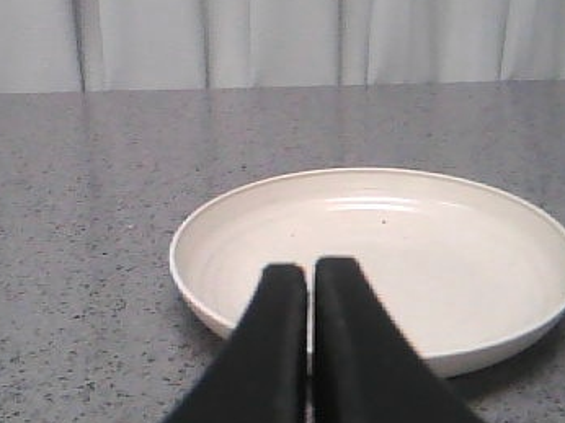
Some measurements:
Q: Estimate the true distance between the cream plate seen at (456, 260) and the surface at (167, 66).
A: 434 mm
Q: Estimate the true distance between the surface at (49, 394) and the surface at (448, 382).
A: 163 mm
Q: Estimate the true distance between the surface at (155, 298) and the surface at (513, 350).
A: 177 mm
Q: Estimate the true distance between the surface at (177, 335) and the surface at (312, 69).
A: 447 mm
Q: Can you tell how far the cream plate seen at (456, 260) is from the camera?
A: 427 mm
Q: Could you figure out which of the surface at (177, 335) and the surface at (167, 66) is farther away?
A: the surface at (167, 66)
